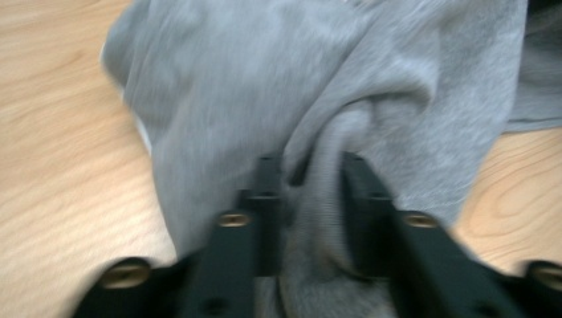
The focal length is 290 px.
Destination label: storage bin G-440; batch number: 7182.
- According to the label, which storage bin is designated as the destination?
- The designated destination is storage bin G-440.
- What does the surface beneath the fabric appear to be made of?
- Wood or a wood-effect material.
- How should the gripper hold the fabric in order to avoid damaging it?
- Gently, without snagging or tearing it.
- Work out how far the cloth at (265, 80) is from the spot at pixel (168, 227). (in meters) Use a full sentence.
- The segment joining the cloth at (265, 80) and the spot at pixel (168, 227) has a length of 0.072 metres.
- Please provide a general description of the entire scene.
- A rumpled piece of grey fabric lies on a light, wood-grained surface. The dark jaws of a gripper, fitted with brass-coloured fasteners, reach in from the lower edge of the view around a raised fold. The image is somewhat blurry.
